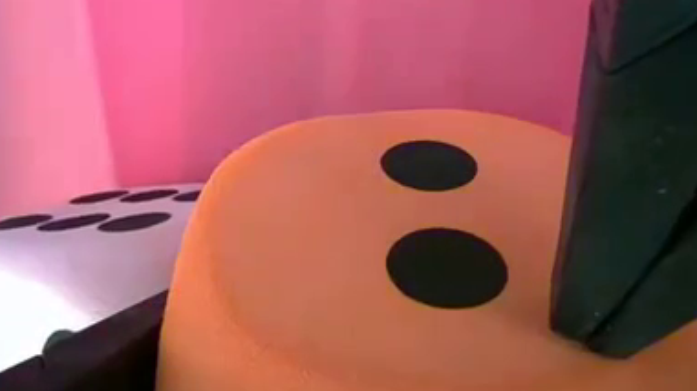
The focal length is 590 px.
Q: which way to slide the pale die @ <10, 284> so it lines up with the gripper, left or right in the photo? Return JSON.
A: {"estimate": "right"}
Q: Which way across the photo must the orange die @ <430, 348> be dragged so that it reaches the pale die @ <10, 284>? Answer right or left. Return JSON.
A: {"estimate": "left"}
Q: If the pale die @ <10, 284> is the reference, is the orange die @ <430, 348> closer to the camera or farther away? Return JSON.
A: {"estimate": "closer"}
